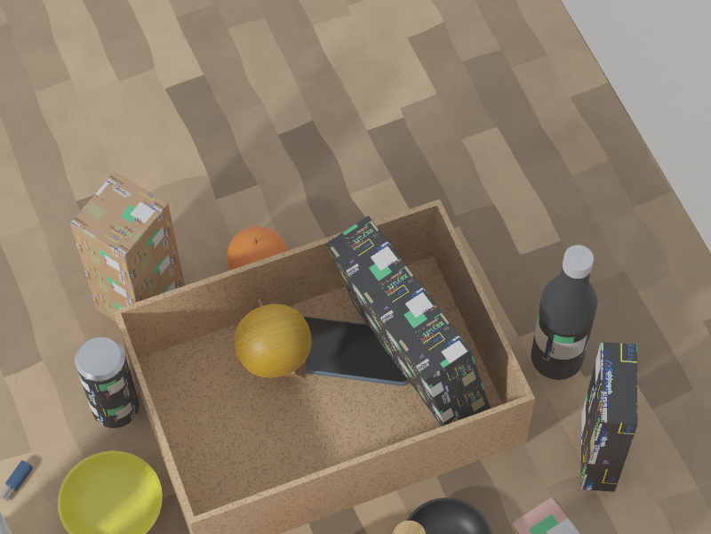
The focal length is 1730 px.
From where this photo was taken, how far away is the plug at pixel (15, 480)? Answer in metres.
1.9
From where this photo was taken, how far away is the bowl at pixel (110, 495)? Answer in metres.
1.9
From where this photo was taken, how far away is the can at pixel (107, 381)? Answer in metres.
1.8
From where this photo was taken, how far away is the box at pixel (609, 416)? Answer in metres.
1.7
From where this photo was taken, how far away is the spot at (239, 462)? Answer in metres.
1.9
